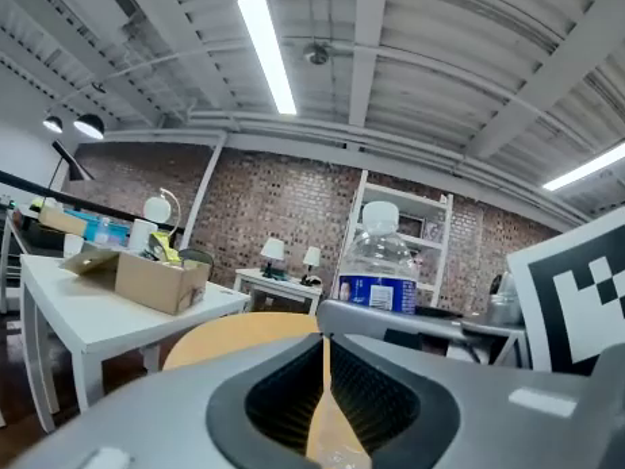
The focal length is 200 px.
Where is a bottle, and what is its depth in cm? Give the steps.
Location: (380, 269)
Edges: (347, 252), (413, 259)
Size in the image = √((413 − 347)² + (259 − 252)²) = 66 px
True size ≈ 5.1 cm
Distance from the camera = focal length × true size ÷ size in the image = 200 × 5.1 ÷ 66 = 15.5 cm
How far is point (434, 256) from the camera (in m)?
2.362
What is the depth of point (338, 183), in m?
2.652
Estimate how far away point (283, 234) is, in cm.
258.5
